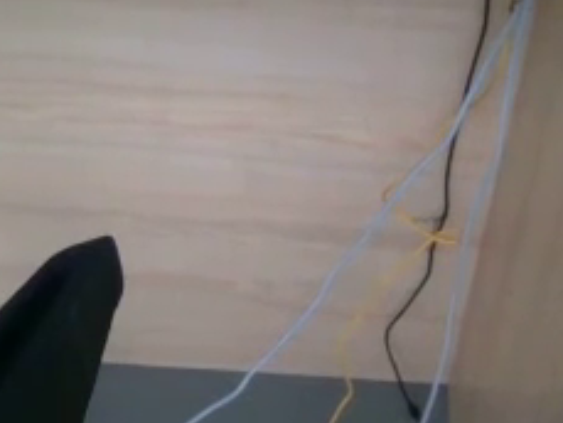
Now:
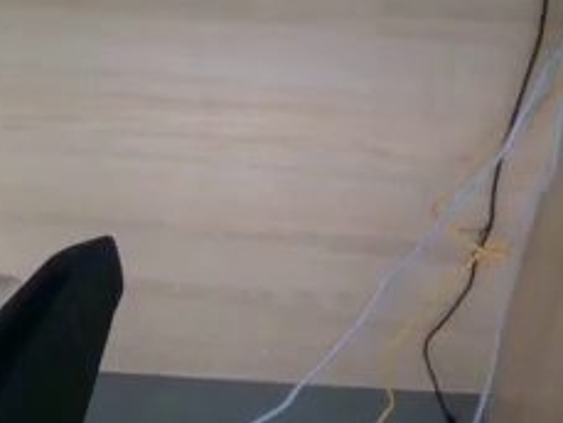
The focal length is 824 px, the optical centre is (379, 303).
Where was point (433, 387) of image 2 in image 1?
[395, 375]
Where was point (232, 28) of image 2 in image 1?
[180, 12]
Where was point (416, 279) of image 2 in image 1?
[375, 267]
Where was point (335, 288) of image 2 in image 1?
[295, 276]
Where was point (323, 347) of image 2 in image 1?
[285, 336]
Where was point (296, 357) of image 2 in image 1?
[248, 345]
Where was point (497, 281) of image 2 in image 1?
[455, 269]
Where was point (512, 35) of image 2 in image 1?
[459, 21]
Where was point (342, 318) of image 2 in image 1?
[303, 306]
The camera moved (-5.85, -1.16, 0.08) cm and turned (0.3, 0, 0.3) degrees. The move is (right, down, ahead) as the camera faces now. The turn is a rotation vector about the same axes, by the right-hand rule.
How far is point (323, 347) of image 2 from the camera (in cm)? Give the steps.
In image 1: (285, 336)
Lens distortion: small
Corrected for the turn = (285, 336) rotated by (-0.3, 0, -0.3) degrees = (285, 341)
Parallax in x = 285 − 323 = -38 px
Pixels from centre = 285 − 379 = -94 px
Depth = (focal length × move right − pixels from centre × move ahead) ÷ parallax = (824 × (-5.85) − (-94) × 0.08) ÷ (-38) = (-4820.4 − (-7.52)) ÷ (-38) = -4812.88 ÷ (-38) = 126.7 cm
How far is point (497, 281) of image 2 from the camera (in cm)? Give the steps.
In image 1: (455, 269)
Lens distortion: small
Corrected for the turn = (455, 269) rotated by (-0.3, 0, -0.3) degrees = (455, 273)
Parallax in x = 455 − 497 = -42 px
Pixels from centre = 455 − 379 = 76 px
Depth = (focal length × move right − pixels from centre × move ahead) ÷ parallax = (824 × (-5.85) − 76 × 0.08) ÷ (-42) = (-4820.4 − 6.08) ÷ (-42) = -4826.48 ÷ (-42) = 114.9 cm
